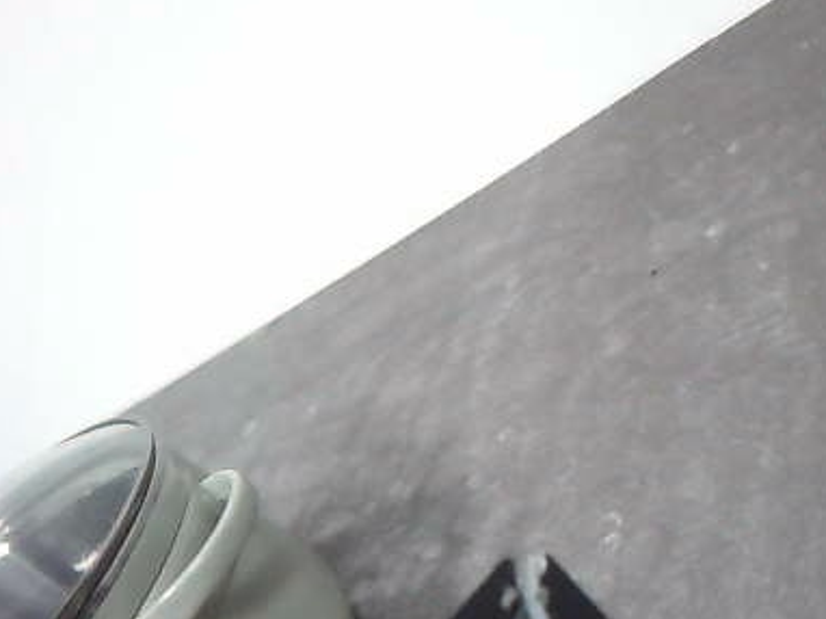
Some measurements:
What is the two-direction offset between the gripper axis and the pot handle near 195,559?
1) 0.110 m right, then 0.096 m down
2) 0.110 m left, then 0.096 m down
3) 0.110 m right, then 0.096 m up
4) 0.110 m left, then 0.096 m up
2
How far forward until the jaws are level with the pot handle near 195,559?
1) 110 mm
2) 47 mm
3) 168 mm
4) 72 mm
3
